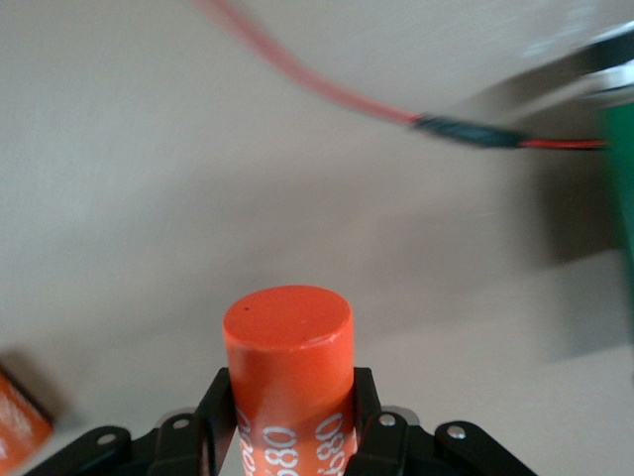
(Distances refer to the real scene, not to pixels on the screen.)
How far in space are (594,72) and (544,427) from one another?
0.249 metres

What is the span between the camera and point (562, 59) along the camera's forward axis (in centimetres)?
19.6

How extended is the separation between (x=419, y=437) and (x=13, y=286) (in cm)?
29.4

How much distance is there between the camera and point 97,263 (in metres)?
0.259

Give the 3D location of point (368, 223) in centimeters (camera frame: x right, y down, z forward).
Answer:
(2.9, -1.1, 23.5)

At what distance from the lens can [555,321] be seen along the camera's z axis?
0.248 m

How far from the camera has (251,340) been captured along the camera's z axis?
0.393ft

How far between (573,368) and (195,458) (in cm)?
26.6

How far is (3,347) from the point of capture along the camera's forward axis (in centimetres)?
29.1

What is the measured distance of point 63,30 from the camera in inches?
8.24

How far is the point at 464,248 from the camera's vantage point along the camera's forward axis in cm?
23.6

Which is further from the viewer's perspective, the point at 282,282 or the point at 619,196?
the point at 282,282

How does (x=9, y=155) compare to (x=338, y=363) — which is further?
(x=9, y=155)

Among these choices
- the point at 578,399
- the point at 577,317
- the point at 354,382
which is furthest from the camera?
the point at 578,399

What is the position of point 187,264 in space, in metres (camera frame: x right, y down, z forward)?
(-0.088, 0.015, 0.254)

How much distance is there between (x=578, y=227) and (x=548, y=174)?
39 mm

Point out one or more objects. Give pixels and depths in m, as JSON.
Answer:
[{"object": "orange cylinder", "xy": [289, 367], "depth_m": 0.116}]

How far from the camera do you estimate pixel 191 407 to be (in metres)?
0.298
